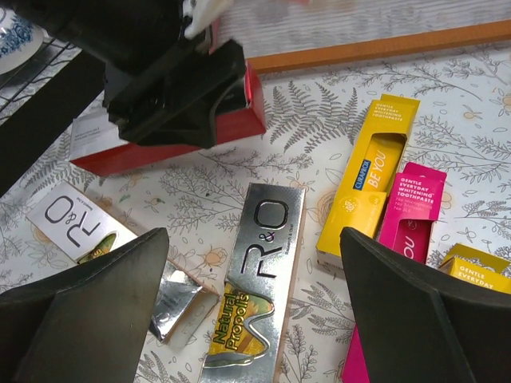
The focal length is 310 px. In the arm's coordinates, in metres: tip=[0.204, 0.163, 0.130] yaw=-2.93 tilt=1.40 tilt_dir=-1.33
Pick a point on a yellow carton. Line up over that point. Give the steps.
Yellow carton: at (361, 197)
Spot straight below the gripper: (275, 280)
Gap right in the image ≈ 0.068 m
Gap up in the image ≈ 0.061 m
Image right, in the arm's axes = (cos(yaw), sin(yaw)) = (cos(-2.93), sin(-2.93)) = (-0.978, -0.210)
Image up, in the arm's axes = (-sin(yaw), cos(yaw)) = (0.210, -0.978)
Move = gap right × image right + gap up × image up = 0.068 × (-0.978, -0.210) + 0.061 × (0.210, -0.978) = (-0.054, -0.074) m
Goal = tip + move = (0.204, 0.163) + (-0.054, -0.074) = (0.150, 0.089) m
Distance to move = √((-0.054)² + (-0.074)²) = 0.092 m
Already lined up (within 0.02 m)? 0.092 ≥ 0.02, so no
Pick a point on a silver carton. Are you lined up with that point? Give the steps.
Silver carton: at (245, 353)
Spot straight below the gripper: (275, 280)
Gap right in the image ≈ -0.021 m
Gap up in the image ≈ -0.046 m
Image right, in the arm's axes = (cos(yaw), sin(yaw)) = (cos(-2.93), sin(-2.93)) = (-0.978, -0.210)
Image up, in the arm's axes = (-sin(yaw), cos(yaw)) = (0.210, -0.978)
Move = gap right × image right + gap up × image up = -0.021 × (-0.978, -0.210) + (-0.046) × (0.210, -0.978) = (0.011, 0.049) m
Goal = tip + move = (0.204, 0.163) + (0.011, 0.049) = (0.215, 0.212) m
Distance to move = √(0.011² + 0.049²) = 0.050 m
Lined up (within 0.02 m)? 0.050 ≥ 0.02, so no
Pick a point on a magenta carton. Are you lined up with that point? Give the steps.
Magenta carton: at (412, 211)
Spot straight below the gripper: (275, 280)
Gap right in the image ≈ 0.102 m
Gap up in the image ≈ 0.046 m
Image right, in the arm's axes = (cos(yaw), sin(yaw)) = (cos(-2.93), sin(-2.93)) = (-0.978, -0.210)
Image up, in the arm's axes = (-sin(yaw), cos(yaw)) = (0.210, -0.978)
Move = gap right × image right + gap up × image up = 0.102 × (-0.978, -0.210) + 0.046 × (0.210, -0.978) = (-0.090, -0.066) m
Goal = tip + move = (0.204, 0.163) + (-0.090, -0.066) = (0.114, 0.097) m
Distance to move = √((-0.090)² + (-0.066)²) = 0.112 m
Lined up (within 0.02 m)? 0.112 ≥ 0.02, so no
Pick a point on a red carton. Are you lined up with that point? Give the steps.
Red carton: at (98, 151)
Spot straight below the gripper: (275, 280)
Gap right in the image ≈ -0.151 m
Gap up in the image ≈ 0.113 m
Image right, in the arm's axes = (cos(yaw), sin(yaw)) = (cos(-2.93), sin(-2.93)) = (-0.978, -0.210)
Image up, in the arm's axes = (-sin(yaw), cos(yaw)) = (0.210, -0.978)
Move = gap right × image right + gap up × image up = -0.151 × (-0.978, -0.210) + 0.113 × (0.210, -0.978) = (0.171, -0.079) m
Goal = tip + move = (0.204, 0.163) + (0.171, -0.079) = (0.375, 0.084) m
Distance to move = √(0.171² + (-0.079)²) = 0.188 m
Lined up (within 0.02 m)? 0.188 ≥ 0.02, so no
